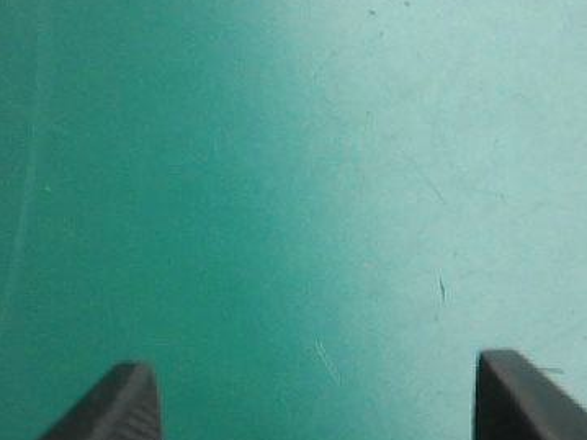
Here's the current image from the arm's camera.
**Question:** Which of the two, point column 252, row 398 or point column 352, row 59, is further from the camera?
**Answer:** Point column 352, row 59, I'd say.

**Question:** From this vantage point, how far off is point column 107, row 41?
**Answer:** Maybe 15.4 inches.

**Question:** What distance is there between point column 107, row 41 and point column 252, row 398?
**Answer:** The distance is about 7.4 inches.

**Question:** For this image, determine the depth of point column 473, row 115.
**Answer:** Roughly 13.8 inches from the viewpoint.

**Question:** Between point column 352, row 59 and point column 404, row 249, how far is it?
**Answer:** I get 3.8 inches.

**Question:** What's the camera depth reading for point column 404, row 249?
**Answer:** It's 13.1 inches away.

